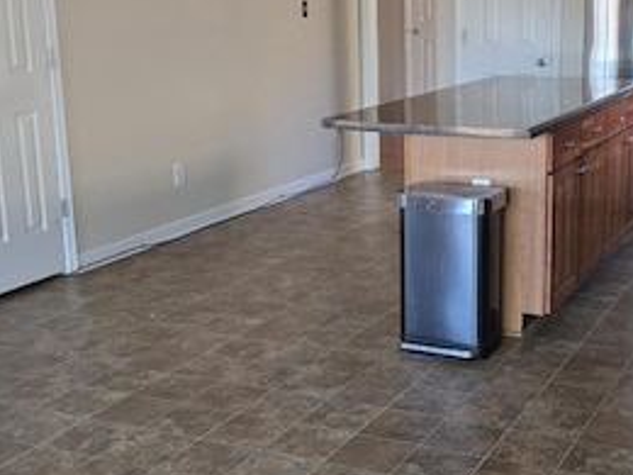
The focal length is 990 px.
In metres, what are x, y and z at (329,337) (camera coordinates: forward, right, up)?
(4.06, 0.06, -0.41)

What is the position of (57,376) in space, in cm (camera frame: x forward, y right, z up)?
(380, -95, -51)

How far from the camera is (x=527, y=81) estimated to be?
5.07 m

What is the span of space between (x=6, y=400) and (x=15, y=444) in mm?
392

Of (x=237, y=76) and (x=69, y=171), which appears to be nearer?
(x=69, y=171)

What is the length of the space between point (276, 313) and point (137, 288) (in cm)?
82

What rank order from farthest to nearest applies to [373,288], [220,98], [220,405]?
[220,98]
[373,288]
[220,405]

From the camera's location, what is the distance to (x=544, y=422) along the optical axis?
3186mm

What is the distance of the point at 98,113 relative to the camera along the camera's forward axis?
5.23m

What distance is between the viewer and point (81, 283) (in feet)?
16.4

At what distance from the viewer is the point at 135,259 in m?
5.40

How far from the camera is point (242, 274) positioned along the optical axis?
5066 mm

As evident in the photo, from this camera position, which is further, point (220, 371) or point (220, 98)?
point (220, 98)

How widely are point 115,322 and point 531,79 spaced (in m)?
2.48

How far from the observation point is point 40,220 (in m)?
4.95

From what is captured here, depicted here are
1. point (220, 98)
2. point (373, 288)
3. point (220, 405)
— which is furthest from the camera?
point (220, 98)

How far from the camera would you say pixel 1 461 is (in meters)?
3.13

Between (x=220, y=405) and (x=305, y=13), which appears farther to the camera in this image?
(x=305, y=13)

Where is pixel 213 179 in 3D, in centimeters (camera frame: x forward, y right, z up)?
(613, -62, 36)

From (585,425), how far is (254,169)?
3752 millimetres

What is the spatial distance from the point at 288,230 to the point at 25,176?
1.65 m

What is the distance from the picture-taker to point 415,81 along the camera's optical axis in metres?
8.42

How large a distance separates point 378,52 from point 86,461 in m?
5.32
